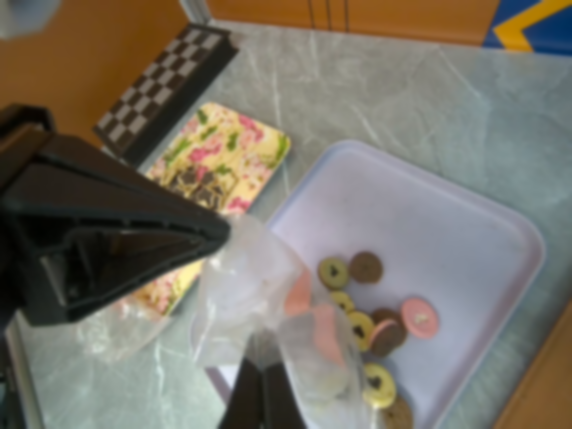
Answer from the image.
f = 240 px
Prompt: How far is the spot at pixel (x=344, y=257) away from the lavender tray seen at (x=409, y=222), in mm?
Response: 76

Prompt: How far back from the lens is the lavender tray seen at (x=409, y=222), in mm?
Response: 272

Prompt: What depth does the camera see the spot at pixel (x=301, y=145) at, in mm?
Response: 354

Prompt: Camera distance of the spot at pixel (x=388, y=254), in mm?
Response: 266

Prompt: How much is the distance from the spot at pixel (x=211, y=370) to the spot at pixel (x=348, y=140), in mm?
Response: 307

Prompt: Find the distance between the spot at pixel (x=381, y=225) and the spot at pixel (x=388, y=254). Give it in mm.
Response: 30

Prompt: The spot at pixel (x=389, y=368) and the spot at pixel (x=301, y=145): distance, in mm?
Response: 266

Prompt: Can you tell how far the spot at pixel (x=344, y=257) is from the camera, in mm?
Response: 275

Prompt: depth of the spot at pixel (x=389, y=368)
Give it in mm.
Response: 229

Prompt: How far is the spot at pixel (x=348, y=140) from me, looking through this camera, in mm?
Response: 322

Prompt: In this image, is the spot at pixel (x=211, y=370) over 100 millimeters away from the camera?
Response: yes

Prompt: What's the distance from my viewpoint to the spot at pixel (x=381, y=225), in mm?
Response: 278

